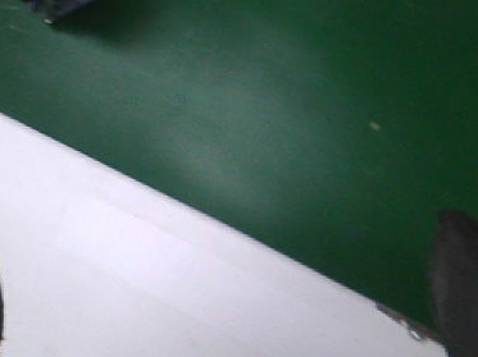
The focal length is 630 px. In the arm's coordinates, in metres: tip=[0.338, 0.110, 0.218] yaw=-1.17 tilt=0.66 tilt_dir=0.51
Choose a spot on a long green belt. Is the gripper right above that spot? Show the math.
Long green belt: at (317, 63)
Spot straight below the gripper: (261, 282)
Error right in the picture ~ 0.029 m
Error up in the picture ~ 0.083 m
Picture right, in the arm's axes = (cos(yaw), sin(yaw)) = (cos(-1.17), sin(-1.17)) = (0.390, -0.921)
Picture up, in the arm's axes = (-sin(yaw), cos(yaw)) = (0.921, 0.390)
Move = error right * picture right + error up * picture up = 0.029 * (0.390, -0.921) + 0.083 * (0.921, 0.390) = (0.088, 0.006) m
Target = tip + move = (0.338, 0.110) + (0.088, 0.006) = (0.426, 0.116) m
Length of the move = sqrt(0.088**2 + 0.006**2) = 0.088 m
Lined up (within 0.02 m)? 0.088 >= 0.02, so no
